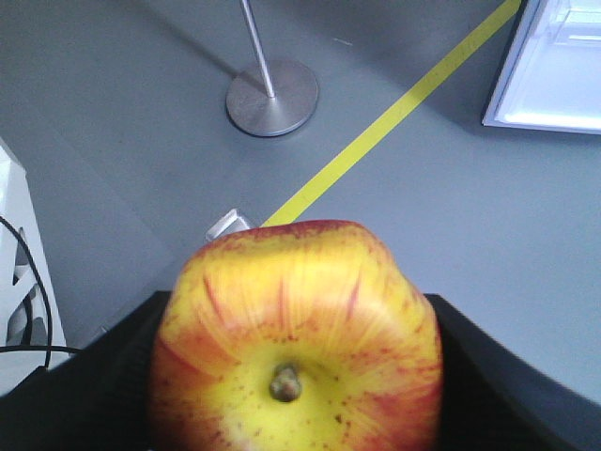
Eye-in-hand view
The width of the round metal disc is 0.278 metres.
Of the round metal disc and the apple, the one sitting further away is the round metal disc.
